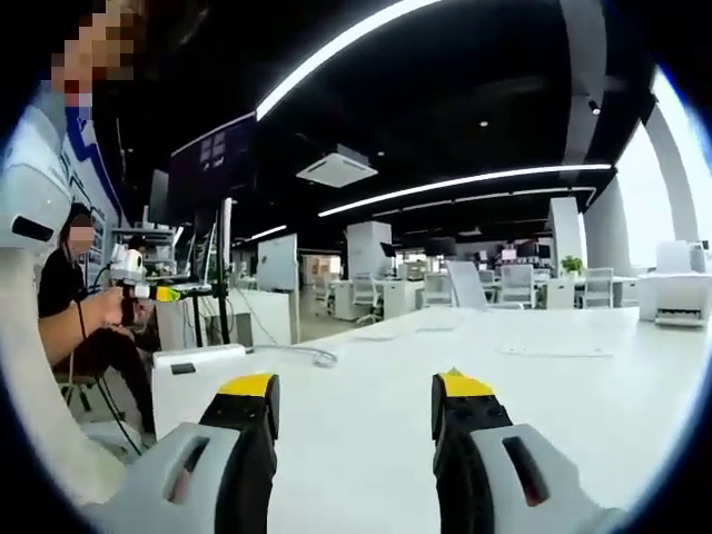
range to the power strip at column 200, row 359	0.39 m
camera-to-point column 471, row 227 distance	4.72 m
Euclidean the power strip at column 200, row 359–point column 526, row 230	5.90 m
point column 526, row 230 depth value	4.30 m
